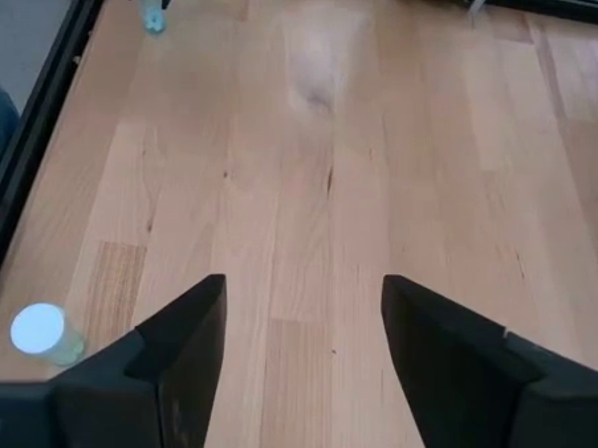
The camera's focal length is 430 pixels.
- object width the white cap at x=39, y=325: 2.7 cm.
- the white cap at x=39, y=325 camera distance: 23.0 cm.
